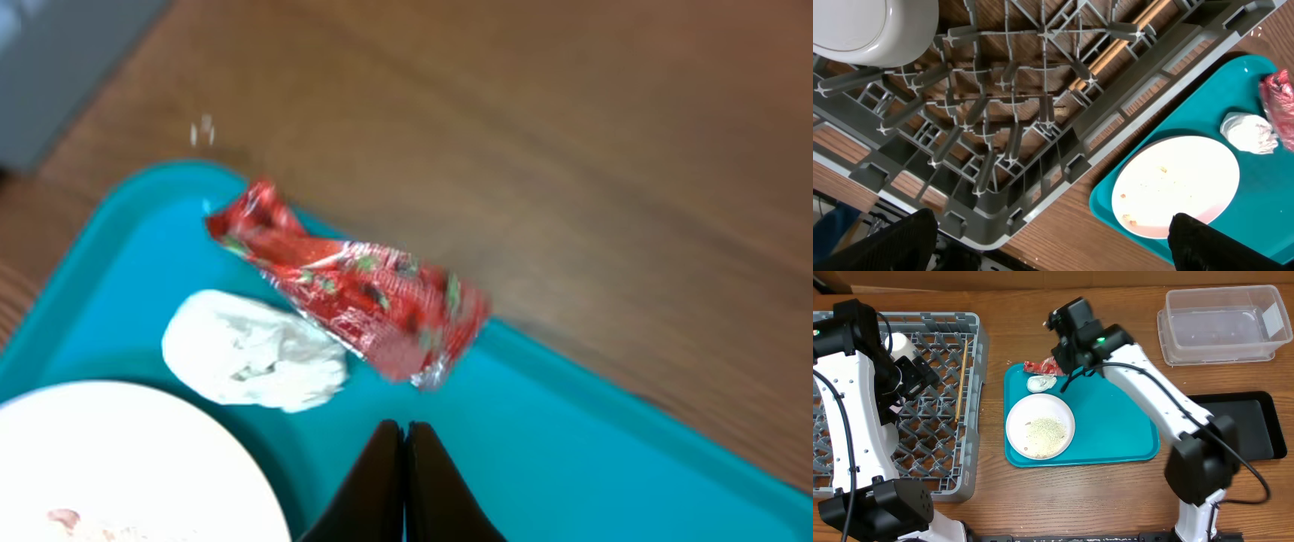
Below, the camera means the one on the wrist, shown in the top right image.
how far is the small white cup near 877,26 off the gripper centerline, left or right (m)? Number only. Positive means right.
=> -0.128
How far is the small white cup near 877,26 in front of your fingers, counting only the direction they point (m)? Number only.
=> 0.122
